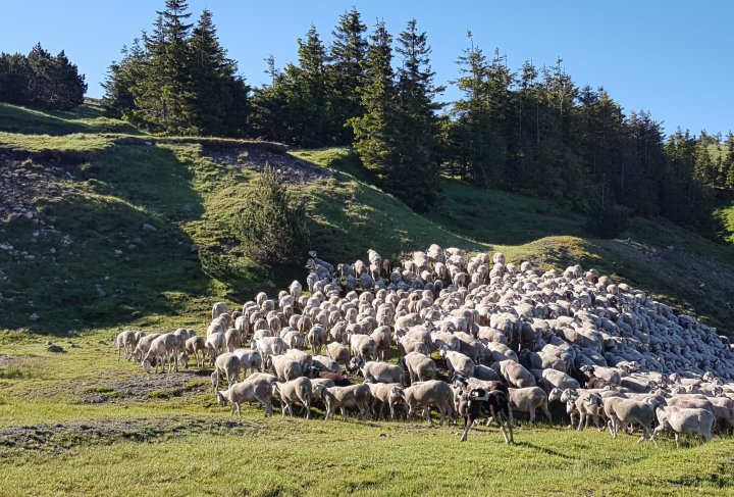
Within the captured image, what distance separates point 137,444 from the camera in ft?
53.5

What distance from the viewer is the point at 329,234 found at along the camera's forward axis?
47.9 m

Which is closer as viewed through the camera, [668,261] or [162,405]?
[162,405]

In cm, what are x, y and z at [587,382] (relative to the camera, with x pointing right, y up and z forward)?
(713, -432, 2234)

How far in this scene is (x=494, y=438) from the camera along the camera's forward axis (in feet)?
56.2

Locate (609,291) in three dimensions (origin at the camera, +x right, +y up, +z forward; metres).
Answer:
(12.60, -2.23, 35.97)

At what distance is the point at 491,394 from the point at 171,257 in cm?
3162

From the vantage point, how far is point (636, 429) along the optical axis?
18.8 metres

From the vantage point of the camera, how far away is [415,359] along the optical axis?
22.1 metres

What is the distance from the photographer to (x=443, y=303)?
3195 centimetres

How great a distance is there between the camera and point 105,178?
52.3m

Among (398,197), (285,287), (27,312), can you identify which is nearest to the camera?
(27,312)

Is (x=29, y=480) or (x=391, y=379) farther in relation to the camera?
(x=391, y=379)

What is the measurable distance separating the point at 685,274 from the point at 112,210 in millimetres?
41033

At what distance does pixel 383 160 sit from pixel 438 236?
671 inches

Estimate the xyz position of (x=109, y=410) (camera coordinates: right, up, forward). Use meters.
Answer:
(-7.74, -4.88, 20.80)

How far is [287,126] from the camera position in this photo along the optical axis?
3017 inches

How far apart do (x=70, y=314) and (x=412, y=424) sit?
2378 centimetres

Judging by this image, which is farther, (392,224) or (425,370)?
(392,224)

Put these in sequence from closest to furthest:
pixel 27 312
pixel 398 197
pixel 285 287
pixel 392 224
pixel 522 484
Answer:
1. pixel 522 484
2. pixel 27 312
3. pixel 285 287
4. pixel 392 224
5. pixel 398 197

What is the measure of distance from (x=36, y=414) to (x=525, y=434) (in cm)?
1356

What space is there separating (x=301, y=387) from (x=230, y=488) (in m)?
6.42

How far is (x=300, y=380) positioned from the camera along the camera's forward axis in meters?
20.1
